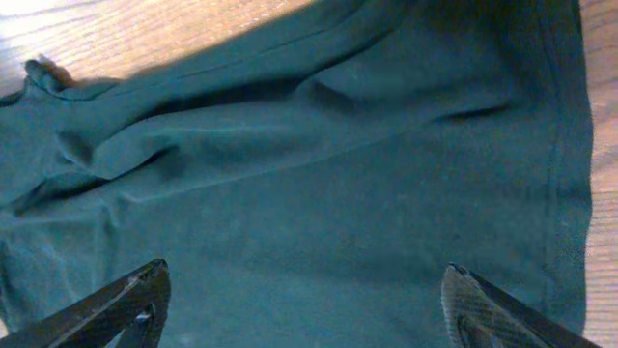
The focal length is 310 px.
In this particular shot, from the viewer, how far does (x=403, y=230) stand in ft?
0.684

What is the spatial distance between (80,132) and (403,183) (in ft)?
0.936

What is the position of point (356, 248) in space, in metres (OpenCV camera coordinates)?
(0.036, 0.054, 0.222)

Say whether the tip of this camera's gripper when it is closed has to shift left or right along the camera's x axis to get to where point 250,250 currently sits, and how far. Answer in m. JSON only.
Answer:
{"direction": "left", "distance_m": 0.045}

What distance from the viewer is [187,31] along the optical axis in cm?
24.1

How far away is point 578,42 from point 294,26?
0.528ft

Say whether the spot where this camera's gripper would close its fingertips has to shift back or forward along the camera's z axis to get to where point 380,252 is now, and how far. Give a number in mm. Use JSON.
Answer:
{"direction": "forward", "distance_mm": 122}

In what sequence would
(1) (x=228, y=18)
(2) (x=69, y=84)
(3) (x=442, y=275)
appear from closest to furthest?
(3) (x=442, y=275) → (1) (x=228, y=18) → (2) (x=69, y=84)

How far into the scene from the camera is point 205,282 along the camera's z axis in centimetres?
27.6

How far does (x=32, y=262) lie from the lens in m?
0.364

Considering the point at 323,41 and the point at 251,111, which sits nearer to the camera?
the point at 323,41

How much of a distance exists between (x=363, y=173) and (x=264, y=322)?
0.503ft

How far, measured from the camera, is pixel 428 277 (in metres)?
0.208

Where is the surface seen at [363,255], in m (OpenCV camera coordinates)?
(0.041, 0.059, 0.221)

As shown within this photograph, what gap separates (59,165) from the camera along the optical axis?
29.2cm

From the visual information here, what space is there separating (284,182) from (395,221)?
8.3 centimetres

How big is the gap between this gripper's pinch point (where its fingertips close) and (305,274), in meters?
0.151

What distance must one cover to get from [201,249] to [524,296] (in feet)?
0.784

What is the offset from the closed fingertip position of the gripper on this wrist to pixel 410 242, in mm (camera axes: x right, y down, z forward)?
(70, 11, 113)

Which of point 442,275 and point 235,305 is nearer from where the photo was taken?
point 442,275

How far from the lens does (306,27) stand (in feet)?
0.686

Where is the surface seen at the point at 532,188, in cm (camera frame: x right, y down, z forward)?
(13.0, 0.9, 17.9)

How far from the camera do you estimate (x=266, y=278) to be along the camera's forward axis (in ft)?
0.829

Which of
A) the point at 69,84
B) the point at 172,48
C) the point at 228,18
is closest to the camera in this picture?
the point at 228,18

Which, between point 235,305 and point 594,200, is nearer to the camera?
point 594,200

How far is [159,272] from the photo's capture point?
0.295ft

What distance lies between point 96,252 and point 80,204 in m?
0.055
